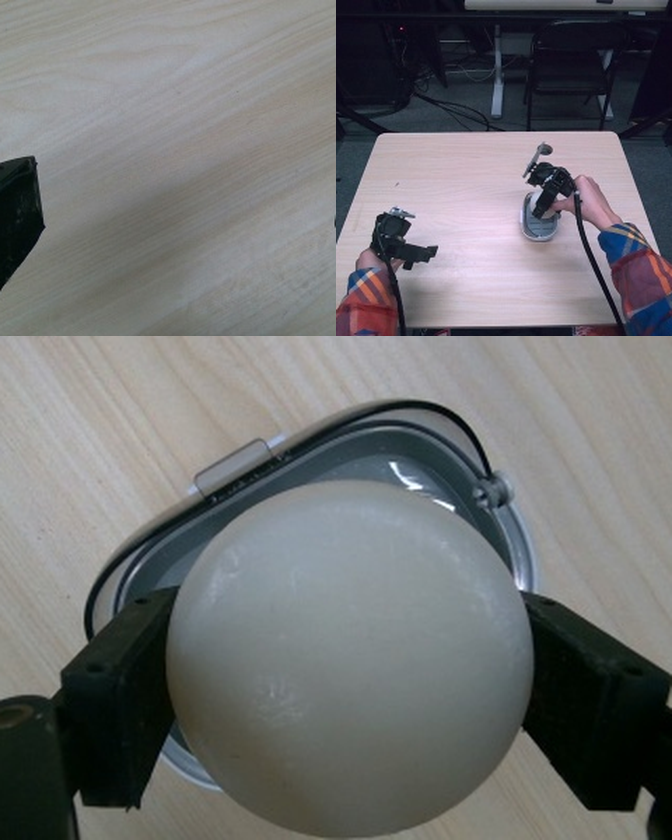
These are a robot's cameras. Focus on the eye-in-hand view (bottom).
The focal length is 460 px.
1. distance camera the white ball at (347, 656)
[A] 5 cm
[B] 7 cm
B
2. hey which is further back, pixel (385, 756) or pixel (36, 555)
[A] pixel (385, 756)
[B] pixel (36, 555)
B
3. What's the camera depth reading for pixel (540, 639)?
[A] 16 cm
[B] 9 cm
B
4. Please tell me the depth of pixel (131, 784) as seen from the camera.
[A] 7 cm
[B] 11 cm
A
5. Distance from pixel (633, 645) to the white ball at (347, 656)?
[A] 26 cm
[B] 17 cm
B
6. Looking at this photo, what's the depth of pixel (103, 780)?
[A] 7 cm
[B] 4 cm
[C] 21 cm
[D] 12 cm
A
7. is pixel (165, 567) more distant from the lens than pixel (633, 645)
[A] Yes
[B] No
B
